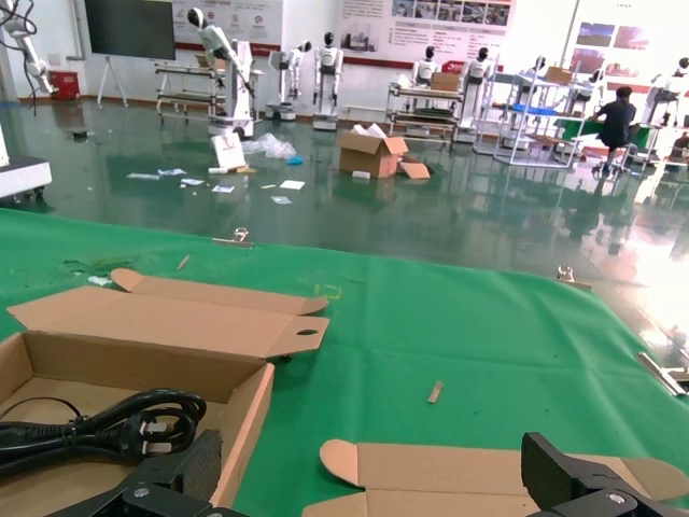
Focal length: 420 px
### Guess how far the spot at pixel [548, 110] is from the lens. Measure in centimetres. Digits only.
492.5

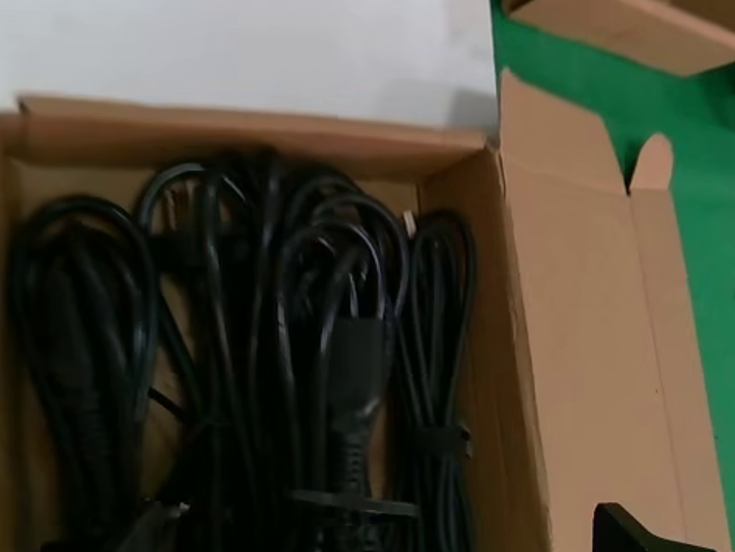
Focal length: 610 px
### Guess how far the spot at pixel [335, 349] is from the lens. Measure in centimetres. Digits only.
21.6

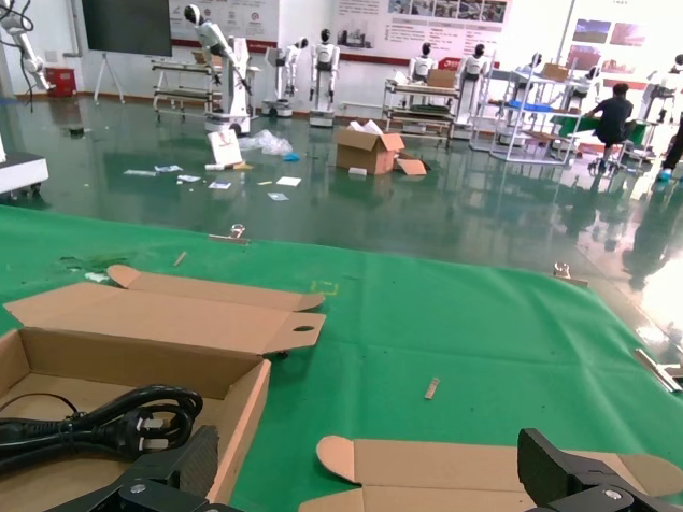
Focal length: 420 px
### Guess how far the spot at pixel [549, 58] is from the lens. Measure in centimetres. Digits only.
510.3

